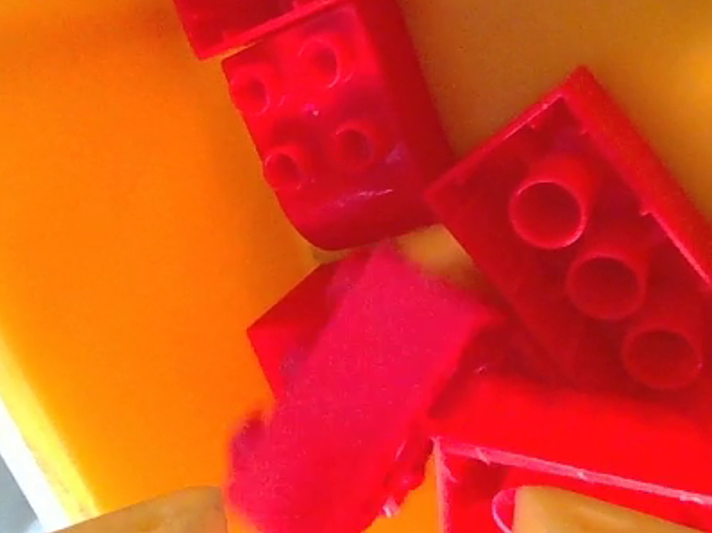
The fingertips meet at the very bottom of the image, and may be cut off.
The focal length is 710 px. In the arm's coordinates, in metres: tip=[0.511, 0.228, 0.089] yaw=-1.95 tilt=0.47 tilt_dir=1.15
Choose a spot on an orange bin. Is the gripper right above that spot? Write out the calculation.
Orange bin: pixel (9, 140)
Where the gripper would land: (448, 400)
Offset right in the image ~ -0.066 m
Offset up in the image ~ 0.041 m
Image right, in the arm's axes = (cos(yaw), sin(yaw)) = (cos(-1.95), sin(-1.95)) = (-0.370, -0.929)
Image up, in the arm's axes = (-sin(yaw), cos(yaw)) = (0.929, -0.370)
Move = offset right * image right + offset up * image up = -0.066 * (-0.370, -0.929) + 0.041 * (0.929, -0.370) = (0.063, 0.046) m
Goal = tip + move = (0.511, 0.228) + (0.063, 0.046) = (0.574, 0.274) m
Distance to move = sqrt(0.063**2 + 0.046**2) = 0.078 m
Lined up (within 0.02 m)? 0.078 >= 0.02, so no
